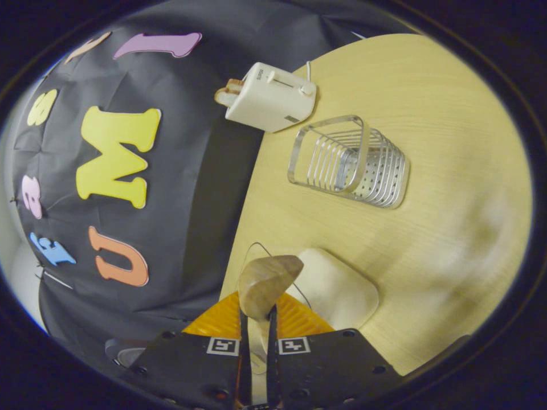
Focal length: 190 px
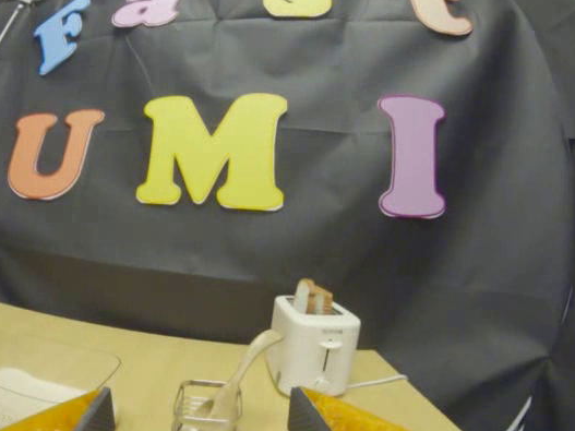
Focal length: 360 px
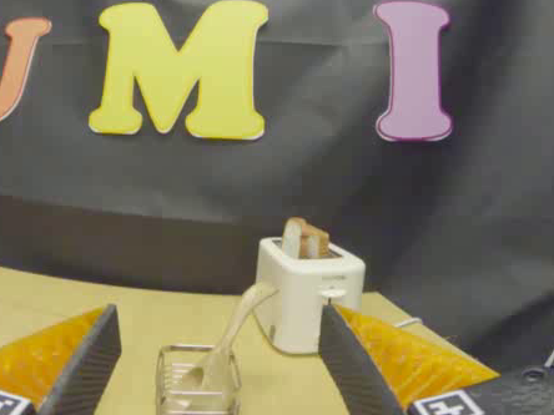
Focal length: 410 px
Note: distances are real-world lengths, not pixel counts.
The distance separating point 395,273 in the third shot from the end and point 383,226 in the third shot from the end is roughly 0.068 meters.
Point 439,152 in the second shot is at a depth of 0.738 meters.
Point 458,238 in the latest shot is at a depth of 0.768 meters.
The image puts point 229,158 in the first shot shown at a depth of 0.544 meters.
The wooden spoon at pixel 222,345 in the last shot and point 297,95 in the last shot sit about 0.526 meters from each other.
